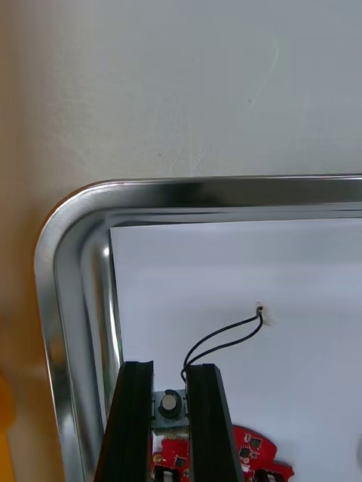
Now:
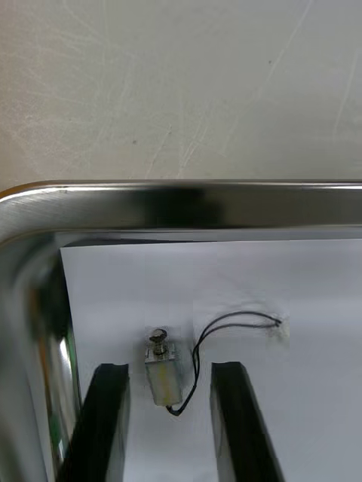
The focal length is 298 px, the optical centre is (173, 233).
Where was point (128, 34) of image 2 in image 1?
[155, 85]
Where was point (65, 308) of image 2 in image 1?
[111, 271]
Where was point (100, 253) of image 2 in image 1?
[136, 231]
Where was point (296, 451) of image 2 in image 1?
[283, 387]
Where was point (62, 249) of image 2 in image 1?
[111, 229]
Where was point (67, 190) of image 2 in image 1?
[123, 184]
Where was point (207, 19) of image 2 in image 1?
[207, 75]
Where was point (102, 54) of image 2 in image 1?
[138, 99]
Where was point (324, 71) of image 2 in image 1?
[286, 104]
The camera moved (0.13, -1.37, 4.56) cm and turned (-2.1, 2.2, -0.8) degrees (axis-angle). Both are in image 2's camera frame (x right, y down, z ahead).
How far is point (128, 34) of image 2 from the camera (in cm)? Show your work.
Match in image 1: (155, 85)
Lens distortion: too large to triangulate
Estimated depth ~ 8.9 cm
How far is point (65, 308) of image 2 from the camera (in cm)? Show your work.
Match in image 1: (111, 271)
Lens distortion: small
Corrected for the turn = (111, 271) rotated by (2.1, -2.2, 0.8) degrees = (99, 259)
Shift in y = 259 - 308 = -49 px
Pixels from centre = 259 - 233 = 26 px
Depth = (focal length * move down - pixels from centre * move ahead) / shift = (298 * (-1.37) - 26 * 4.56) / (-49) = (-408.26 - 118.56) / (-49) = -526.82 / (-49) = 10.8 cm
